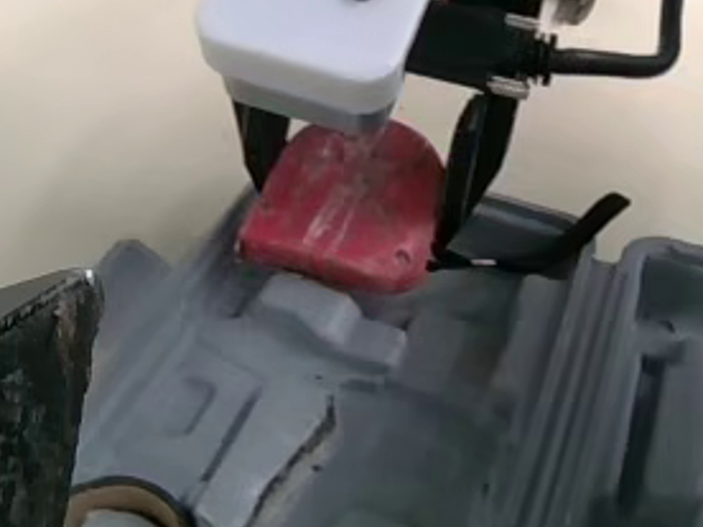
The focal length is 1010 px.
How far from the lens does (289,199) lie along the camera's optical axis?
31.5 centimetres

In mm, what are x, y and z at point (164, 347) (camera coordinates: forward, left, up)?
(292, 53, -24)

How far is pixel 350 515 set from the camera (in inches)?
10.00

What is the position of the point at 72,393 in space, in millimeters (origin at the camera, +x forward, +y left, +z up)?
(96, 26, -12)

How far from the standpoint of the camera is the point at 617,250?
1.142 ft

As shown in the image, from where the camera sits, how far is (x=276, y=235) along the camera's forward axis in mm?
309

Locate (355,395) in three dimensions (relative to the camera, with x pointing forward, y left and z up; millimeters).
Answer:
(284, -2, -37)

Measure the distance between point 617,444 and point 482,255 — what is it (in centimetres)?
8.3

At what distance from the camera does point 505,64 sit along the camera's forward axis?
0.884 ft

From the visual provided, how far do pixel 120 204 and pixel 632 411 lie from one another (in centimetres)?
18.6

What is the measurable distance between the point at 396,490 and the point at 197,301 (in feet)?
0.29

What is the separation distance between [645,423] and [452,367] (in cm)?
5.5

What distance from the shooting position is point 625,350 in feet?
0.97

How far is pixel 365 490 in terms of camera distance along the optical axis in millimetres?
260

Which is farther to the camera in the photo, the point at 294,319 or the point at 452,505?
the point at 294,319

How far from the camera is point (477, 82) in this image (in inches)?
10.94

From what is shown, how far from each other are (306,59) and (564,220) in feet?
0.48

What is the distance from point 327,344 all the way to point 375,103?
9.4 centimetres

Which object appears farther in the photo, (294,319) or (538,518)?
(294,319)

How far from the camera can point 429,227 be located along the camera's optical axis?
313 millimetres
